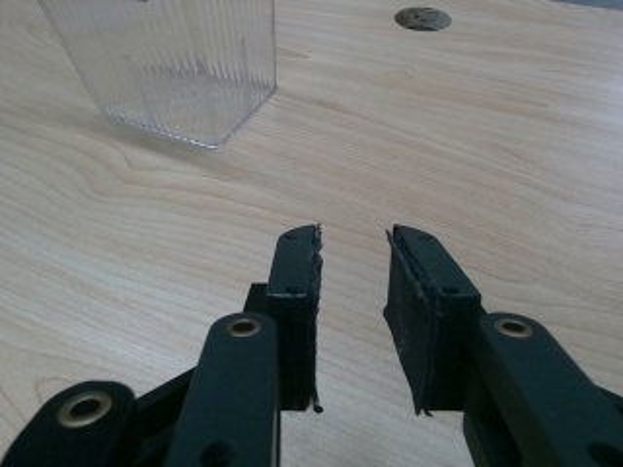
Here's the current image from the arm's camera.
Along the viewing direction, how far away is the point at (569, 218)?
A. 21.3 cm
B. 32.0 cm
A. 21.3 cm
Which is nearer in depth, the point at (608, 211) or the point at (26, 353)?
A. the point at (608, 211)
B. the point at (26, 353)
B. the point at (26, 353)
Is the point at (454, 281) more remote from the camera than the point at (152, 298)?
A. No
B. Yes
A. No
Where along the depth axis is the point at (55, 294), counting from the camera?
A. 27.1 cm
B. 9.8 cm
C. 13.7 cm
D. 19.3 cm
D. 19.3 cm
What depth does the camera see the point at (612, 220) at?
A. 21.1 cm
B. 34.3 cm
A. 21.1 cm
